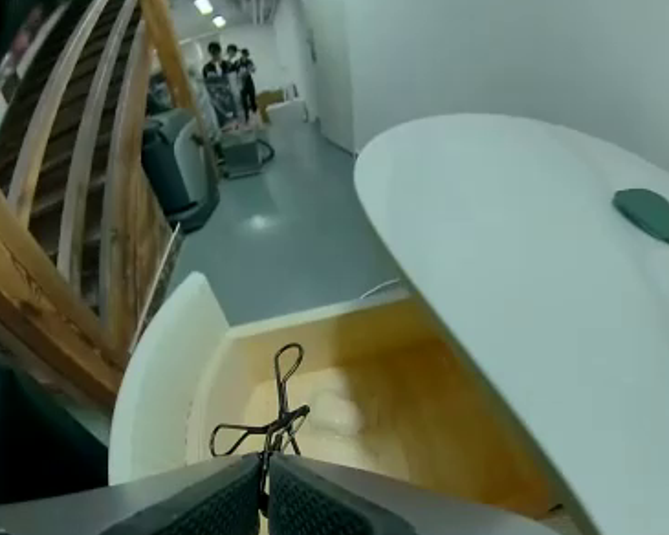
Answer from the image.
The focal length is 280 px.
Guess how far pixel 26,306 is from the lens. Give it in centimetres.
Pixel 26,306 sits about 32 cm away.
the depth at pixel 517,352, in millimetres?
About 95 mm.
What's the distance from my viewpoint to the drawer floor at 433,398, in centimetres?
I'd estimate 30 cm.
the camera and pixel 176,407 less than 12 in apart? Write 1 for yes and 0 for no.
1
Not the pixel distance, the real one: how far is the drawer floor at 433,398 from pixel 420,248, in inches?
It's about 9 in.
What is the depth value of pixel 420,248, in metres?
Around 0.14 m.
